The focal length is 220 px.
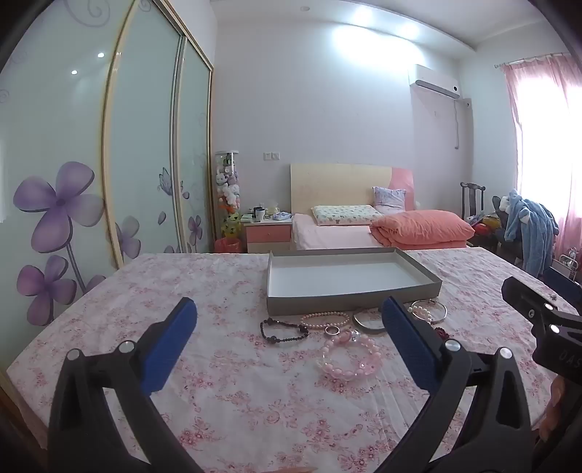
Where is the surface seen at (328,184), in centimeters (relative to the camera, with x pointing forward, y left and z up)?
(236.8, -41.9, 57.5)

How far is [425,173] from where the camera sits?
244.2 cm

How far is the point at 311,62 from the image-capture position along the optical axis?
6.622 feet

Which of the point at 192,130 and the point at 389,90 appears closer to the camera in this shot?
the point at 192,130

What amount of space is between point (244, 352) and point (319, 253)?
32.4 centimetres

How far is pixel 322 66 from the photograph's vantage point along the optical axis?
203.7 centimetres

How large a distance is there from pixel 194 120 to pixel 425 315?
219.7cm

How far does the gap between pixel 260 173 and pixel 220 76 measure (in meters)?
1.312

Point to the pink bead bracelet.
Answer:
[351,358]

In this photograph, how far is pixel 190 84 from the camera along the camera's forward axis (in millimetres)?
1515

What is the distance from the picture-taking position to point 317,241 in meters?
1.650

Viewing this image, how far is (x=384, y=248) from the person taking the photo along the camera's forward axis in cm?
54.0

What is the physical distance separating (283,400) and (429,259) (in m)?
0.532

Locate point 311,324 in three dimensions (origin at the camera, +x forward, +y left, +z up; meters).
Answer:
(0.320, -0.032, -0.131)

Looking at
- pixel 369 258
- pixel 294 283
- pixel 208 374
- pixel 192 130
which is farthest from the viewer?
pixel 192 130

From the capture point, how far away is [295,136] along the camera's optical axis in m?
2.283

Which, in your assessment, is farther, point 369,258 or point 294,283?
point 369,258

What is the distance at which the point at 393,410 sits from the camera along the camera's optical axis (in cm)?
16.0
